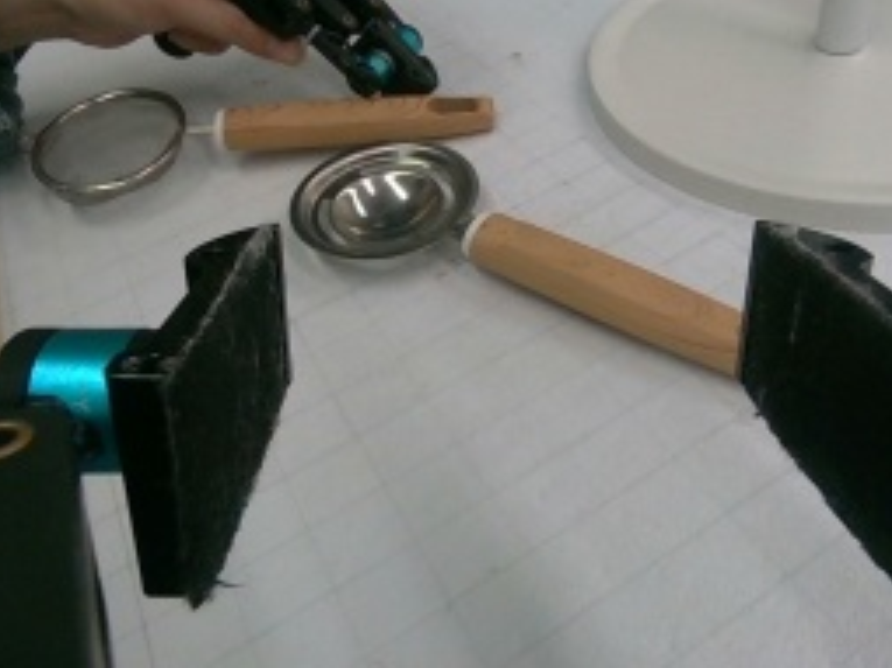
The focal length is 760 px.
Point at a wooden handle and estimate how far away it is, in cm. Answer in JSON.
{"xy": [669, 316], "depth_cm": 22.2}
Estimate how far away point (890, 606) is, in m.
0.171
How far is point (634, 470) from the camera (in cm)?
20.6
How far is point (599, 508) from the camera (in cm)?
20.0
